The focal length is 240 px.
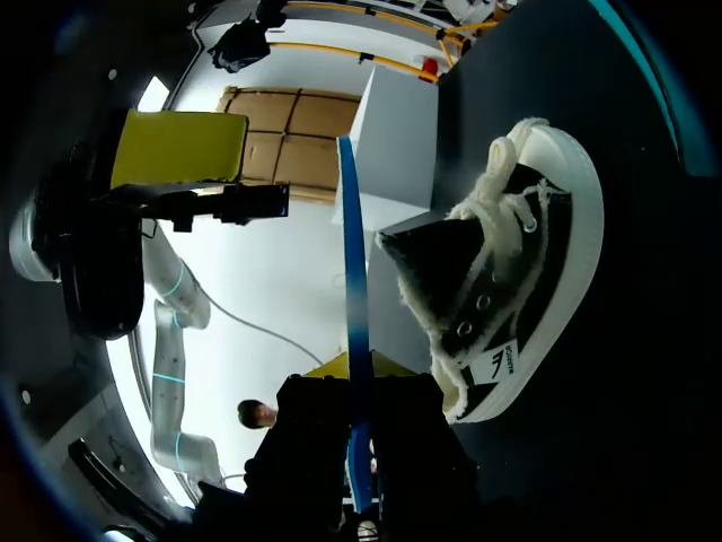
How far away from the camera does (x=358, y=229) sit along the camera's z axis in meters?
0.09

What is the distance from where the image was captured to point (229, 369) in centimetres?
144.3

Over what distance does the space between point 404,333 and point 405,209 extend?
0.724 ft

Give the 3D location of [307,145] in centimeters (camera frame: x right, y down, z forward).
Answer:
(-35.2, -78.2, 134.8)

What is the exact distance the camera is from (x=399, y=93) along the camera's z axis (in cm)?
36.1

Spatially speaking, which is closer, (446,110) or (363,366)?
(363,366)

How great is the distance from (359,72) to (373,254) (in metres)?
1.61

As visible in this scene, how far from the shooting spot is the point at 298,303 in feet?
5.07

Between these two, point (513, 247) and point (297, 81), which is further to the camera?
point (297, 81)

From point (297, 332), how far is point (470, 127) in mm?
1570

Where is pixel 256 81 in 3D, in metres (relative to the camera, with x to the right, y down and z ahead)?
(-0.832, -1.460, 1.304)

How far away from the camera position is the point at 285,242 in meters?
1.47

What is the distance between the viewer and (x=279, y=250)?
1.48 meters

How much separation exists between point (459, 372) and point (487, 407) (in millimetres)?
62

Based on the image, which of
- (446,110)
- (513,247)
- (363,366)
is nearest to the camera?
(363,366)

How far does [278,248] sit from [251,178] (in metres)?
0.49

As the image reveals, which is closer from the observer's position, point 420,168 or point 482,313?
point 482,313

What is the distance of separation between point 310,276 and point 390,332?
3.710 ft

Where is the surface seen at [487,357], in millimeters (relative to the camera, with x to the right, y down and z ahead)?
(78, 55, 126)

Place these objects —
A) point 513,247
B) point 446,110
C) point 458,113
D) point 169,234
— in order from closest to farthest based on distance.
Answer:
point 513,247
point 458,113
point 446,110
point 169,234

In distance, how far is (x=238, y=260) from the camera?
4.707ft

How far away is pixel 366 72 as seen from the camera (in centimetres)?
139.6

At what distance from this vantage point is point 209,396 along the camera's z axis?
1.40 meters
